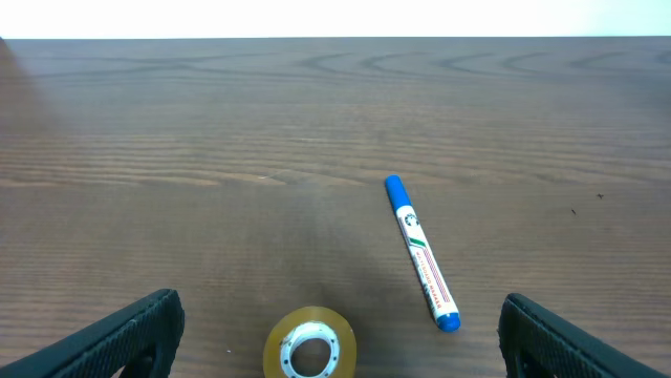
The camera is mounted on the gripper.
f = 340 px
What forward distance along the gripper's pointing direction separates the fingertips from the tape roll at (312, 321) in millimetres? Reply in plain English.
The along-axis distance from the fingertips to the tape roll at (312, 321) works out to 86 millimetres.
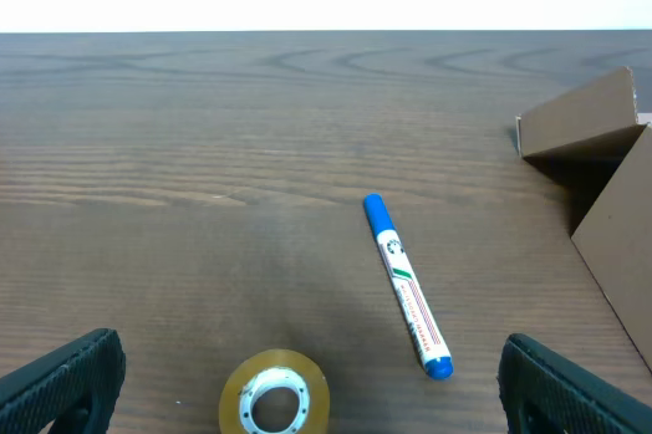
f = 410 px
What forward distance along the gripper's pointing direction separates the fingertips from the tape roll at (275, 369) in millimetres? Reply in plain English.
The along-axis distance from the fingertips to the tape roll at (275, 369) works out to 85 millimetres.
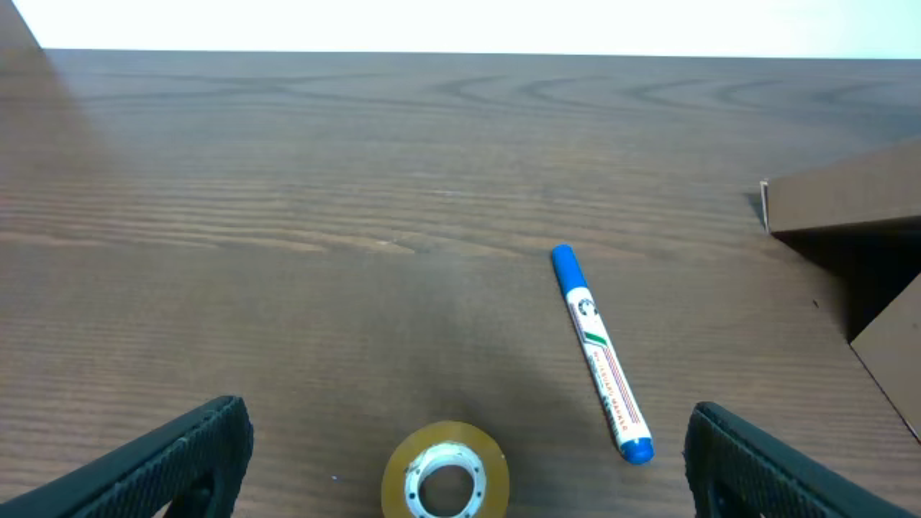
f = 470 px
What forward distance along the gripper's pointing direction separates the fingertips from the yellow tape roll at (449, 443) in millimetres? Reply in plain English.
The along-axis distance from the fingertips to the yellow tape roll at (449, 443) works out to 83 millimetres.
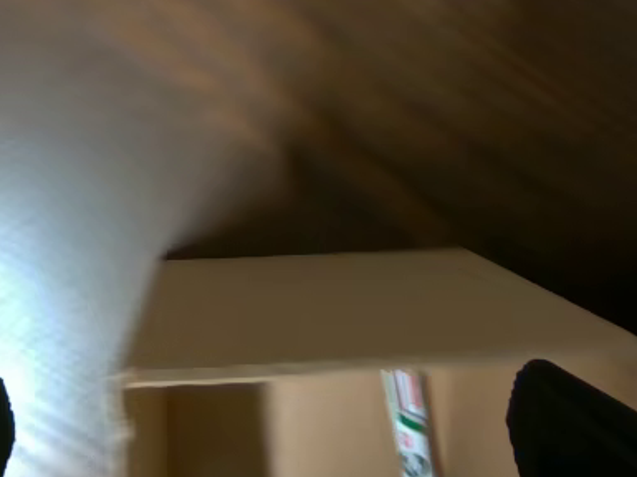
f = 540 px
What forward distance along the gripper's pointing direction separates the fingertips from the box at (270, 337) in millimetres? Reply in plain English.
The along-axis distance from the fingertips to the box at (270, 337) works out to 47 millimetres.
